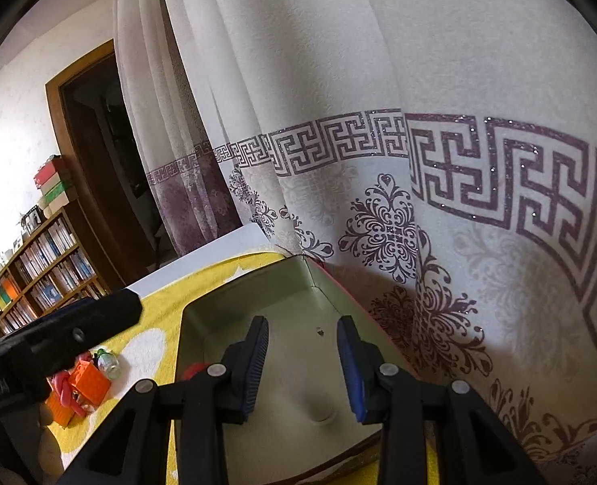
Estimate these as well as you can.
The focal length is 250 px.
camera distance: point (x=413, y=243) less than point (x=234, y=331)? (yes/no) yes
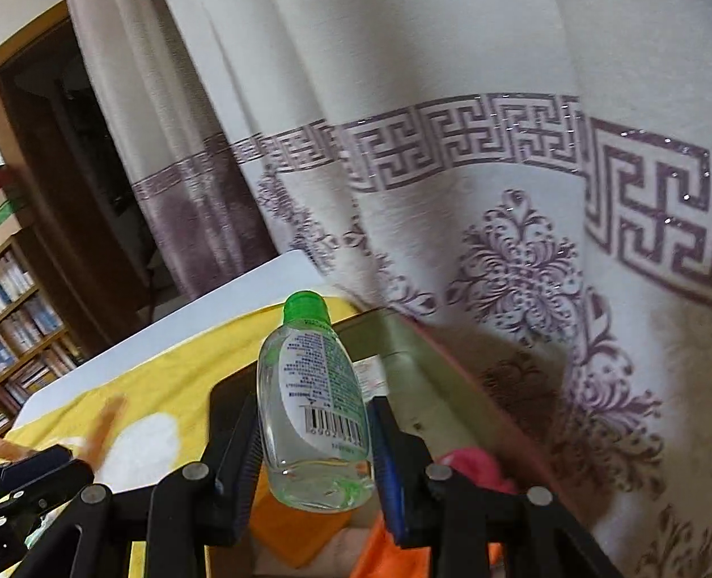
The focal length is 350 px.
camera distance: point (x=361, y=297) less than point (x=243, y=151)? (yes/no) yes
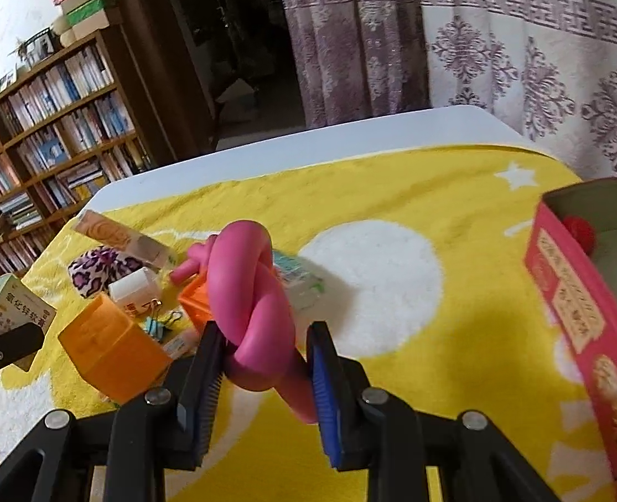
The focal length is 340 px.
camera distance: point (x=238, y=469) less than point (x=48, y=400)? (yes/no) yes
